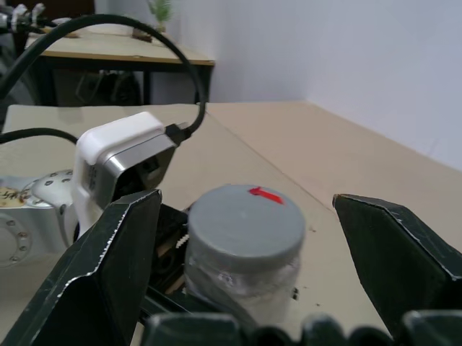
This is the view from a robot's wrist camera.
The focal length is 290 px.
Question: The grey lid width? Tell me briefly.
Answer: It's about 1.7 in across.

